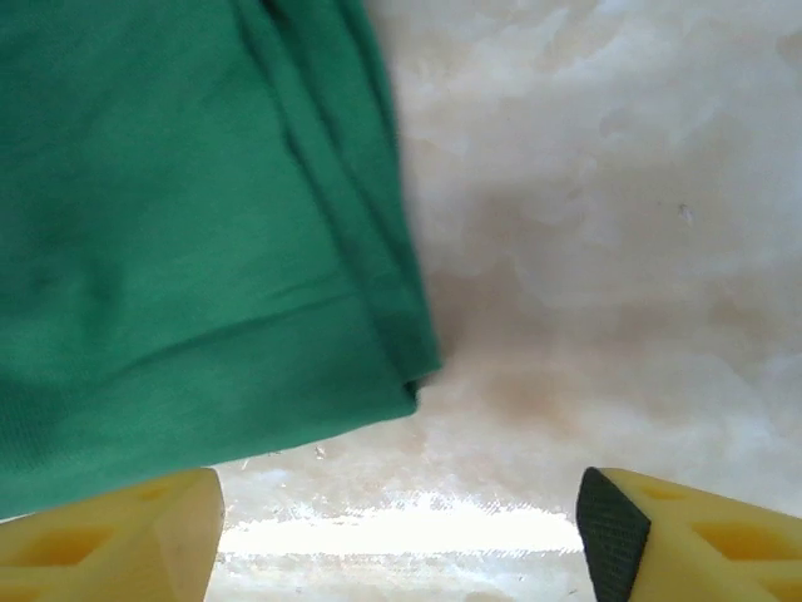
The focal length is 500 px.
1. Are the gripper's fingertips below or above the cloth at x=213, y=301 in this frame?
below
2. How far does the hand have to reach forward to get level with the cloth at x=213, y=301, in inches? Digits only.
3.3
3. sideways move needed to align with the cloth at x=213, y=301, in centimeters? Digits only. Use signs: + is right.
-6.4
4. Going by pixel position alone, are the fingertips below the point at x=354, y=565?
no
